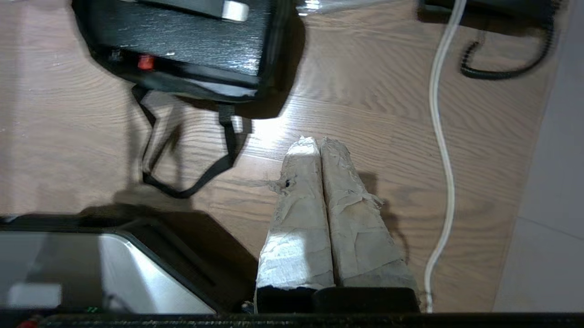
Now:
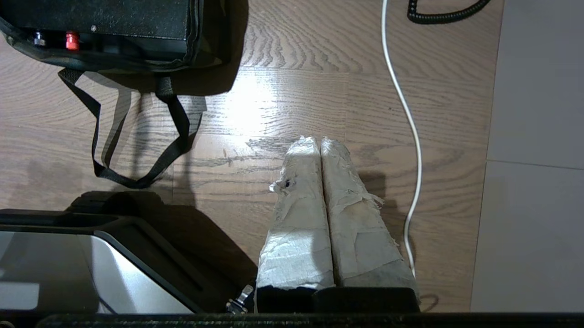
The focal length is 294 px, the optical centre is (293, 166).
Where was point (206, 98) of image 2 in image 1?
[253, 121]
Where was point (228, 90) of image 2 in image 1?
[275, 116]
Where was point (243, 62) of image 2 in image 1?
[294, 91]
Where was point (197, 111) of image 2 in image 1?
[243, 132]
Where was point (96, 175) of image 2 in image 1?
[142, 180]
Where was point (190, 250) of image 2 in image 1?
[219, 263]
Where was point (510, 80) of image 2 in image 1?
[552, 145]
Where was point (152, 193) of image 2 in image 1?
[189, 205]
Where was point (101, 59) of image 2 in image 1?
[173, 83]
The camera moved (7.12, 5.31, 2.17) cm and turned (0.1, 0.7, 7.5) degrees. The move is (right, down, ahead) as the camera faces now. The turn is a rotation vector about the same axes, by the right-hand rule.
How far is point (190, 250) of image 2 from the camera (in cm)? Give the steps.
Same point in image 1: (219, 263)
Lens distortion: small
Corrected for the turn = (219, 263) rotated by (-0.1, -0.7, -7.5) degrees = (229, 273)
Parallax in x = 229 - 190 = 39 px
Pixels from centre = 229 - 293 = -64 px
Depth = (focal length * move right - pixels from centre * move ahead) / parallax = (294 * 7.12 - (-64) * 2.17) / 39 = (2093.28 - (-138.88)) / 39 = 2232.16 / 39 = 57.2 cm
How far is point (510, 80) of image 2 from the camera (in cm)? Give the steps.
Same point in image 1: (552, 145)
Lens distortion: small
Corrected for the turn = (552, 145) rotated by (-0.1, -0.7, -7.5) degrees = (541, 113)
Parallax in y = 113 - 80 = 33 px
Pixels from centre = 113 - 166 = -53 px
Depth = (focal length * move down - pixels from centre * move ahead) / parallax = (294 * 5.31 - (-53) * 2.17) / 33 = (1561.14 - (-115.01)) / 33 = 1676.15 / 33 = 50.8 cm
